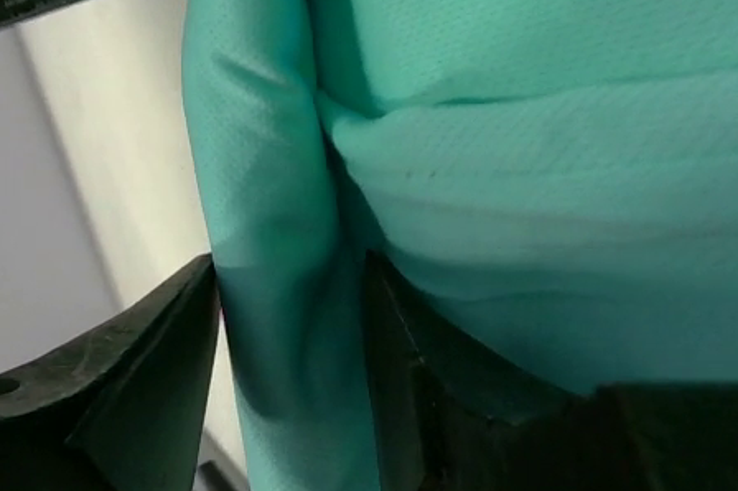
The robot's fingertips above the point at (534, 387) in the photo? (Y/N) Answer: Y
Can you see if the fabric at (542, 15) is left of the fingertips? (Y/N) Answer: N
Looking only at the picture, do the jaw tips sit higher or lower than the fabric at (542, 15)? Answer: lower
